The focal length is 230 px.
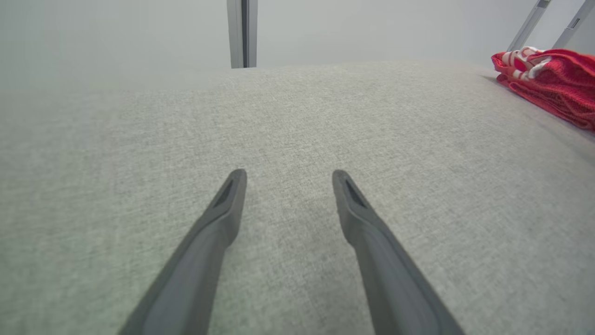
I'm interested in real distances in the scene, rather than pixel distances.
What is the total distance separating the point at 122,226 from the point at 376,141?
0.16 metres

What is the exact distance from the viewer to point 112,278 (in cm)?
8.4

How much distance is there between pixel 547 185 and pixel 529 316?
0.373ft

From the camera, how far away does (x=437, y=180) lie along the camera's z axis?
14.3cm

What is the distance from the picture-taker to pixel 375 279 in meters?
0.06

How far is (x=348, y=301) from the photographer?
0.09 meters

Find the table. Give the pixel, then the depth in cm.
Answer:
(297, 116), 18.1 cm

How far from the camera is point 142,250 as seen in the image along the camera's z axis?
0.09 metres

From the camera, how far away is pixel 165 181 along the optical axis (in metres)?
0.12

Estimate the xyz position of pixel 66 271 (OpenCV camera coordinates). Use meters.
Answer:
(-0.091, 0.045, 0.083)

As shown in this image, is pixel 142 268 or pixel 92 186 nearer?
pixel 142 268

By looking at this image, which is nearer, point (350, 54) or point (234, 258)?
point (234, 258)

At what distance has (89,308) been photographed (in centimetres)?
7.6

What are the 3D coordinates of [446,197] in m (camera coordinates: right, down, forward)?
(0.089, 0.023, 0.134)

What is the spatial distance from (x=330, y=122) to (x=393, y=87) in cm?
11.5

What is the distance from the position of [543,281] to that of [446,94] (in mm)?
204

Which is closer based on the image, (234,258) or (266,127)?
(234,258)

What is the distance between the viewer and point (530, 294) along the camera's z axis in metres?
0.10
